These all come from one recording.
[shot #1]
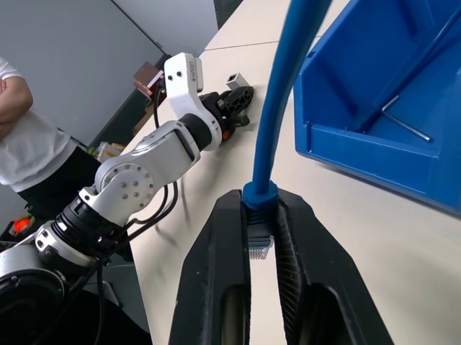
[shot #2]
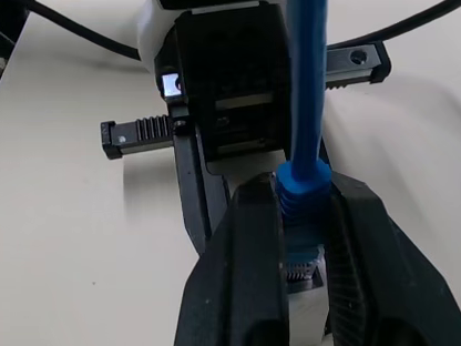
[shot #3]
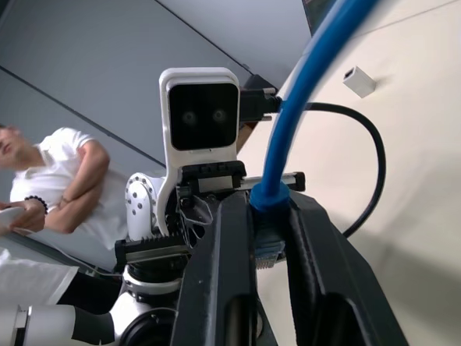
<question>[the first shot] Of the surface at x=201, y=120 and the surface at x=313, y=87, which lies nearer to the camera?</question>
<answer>The surface at x=313, y=87</answer>
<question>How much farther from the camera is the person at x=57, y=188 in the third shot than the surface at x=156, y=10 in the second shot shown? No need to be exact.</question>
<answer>1005 mm</answer>
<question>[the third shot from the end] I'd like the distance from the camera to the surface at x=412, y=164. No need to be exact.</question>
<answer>147 mm</answer>
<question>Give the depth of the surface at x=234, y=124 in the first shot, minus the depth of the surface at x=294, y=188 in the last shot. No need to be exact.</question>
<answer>165 mm</answer>
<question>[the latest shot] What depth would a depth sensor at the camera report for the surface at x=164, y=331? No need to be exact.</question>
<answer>283 mm</answer>
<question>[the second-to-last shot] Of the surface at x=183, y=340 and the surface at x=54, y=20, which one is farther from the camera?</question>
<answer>The surface at x=54, y=20</answer>
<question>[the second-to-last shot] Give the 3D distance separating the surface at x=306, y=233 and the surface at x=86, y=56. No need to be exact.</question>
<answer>187 mm</answer>
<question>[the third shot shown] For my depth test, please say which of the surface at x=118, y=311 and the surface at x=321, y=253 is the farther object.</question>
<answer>The surface at x=118, y=311</answer>
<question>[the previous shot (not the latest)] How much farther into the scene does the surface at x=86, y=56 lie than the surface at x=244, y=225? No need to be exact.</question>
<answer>160 mm</answer>
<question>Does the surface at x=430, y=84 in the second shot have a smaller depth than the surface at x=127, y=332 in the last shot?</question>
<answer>Yes</answer>
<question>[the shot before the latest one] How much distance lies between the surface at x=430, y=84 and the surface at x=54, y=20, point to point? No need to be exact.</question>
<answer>197 mm</answer>
